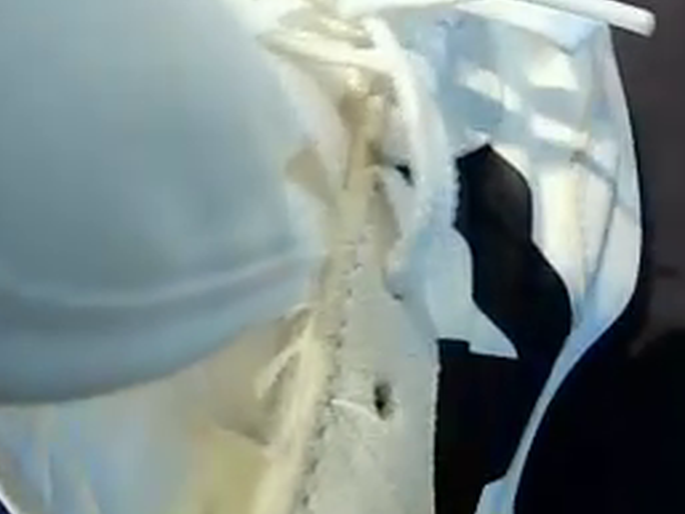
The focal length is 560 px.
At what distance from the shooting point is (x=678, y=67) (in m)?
0.182

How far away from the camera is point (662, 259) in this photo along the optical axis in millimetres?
169

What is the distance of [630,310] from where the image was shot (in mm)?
170

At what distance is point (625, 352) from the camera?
0.549ft

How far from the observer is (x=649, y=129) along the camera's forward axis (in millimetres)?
182

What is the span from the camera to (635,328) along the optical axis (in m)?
0.168
